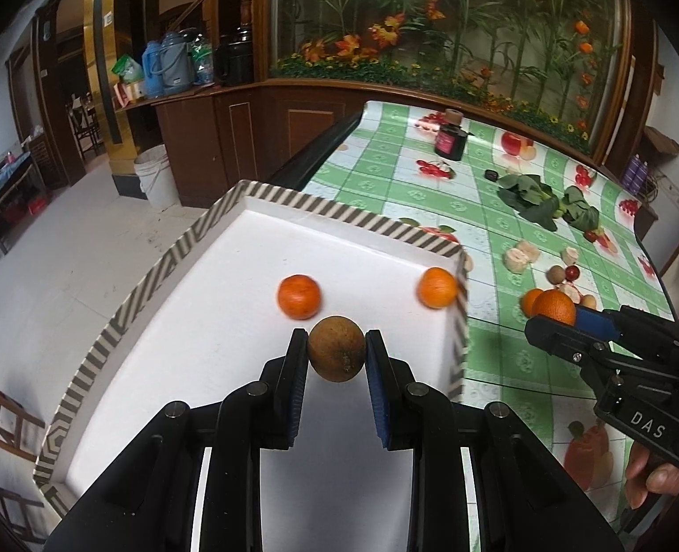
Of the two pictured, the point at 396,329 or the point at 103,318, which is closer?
the point at 396,329

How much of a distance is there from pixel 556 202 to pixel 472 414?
43.0cm

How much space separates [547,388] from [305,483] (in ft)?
0.68

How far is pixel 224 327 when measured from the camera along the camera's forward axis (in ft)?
0.60

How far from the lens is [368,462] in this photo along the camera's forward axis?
0.446ft

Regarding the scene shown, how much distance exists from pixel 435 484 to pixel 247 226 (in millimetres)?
255

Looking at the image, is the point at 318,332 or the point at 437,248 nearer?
the point at 318,332

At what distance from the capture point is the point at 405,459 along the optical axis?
0.14 meters

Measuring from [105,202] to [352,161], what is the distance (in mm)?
2344

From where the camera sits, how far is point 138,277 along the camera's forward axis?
114.0 cm

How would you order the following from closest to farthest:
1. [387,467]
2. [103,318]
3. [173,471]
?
[173,471]
[387,467]
[103,318]

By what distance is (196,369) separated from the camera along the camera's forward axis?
0.16 metres

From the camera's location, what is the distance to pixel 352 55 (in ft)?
3.01

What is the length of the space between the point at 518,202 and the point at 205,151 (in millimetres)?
1415

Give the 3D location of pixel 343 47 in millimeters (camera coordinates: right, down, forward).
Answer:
(20, -1006, 890)

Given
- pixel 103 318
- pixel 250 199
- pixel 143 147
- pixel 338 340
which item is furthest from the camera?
pixel 143 147

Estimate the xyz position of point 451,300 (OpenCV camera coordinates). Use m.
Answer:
(0.089, 0.020, 0.203)

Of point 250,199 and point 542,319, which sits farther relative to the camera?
point 250,199

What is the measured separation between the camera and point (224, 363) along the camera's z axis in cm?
16.6

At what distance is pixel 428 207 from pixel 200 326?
285mm

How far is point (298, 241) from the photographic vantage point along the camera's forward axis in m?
0.25

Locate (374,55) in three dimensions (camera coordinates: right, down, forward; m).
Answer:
(0.162, -0.980, 0.914)

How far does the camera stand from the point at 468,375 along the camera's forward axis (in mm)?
182
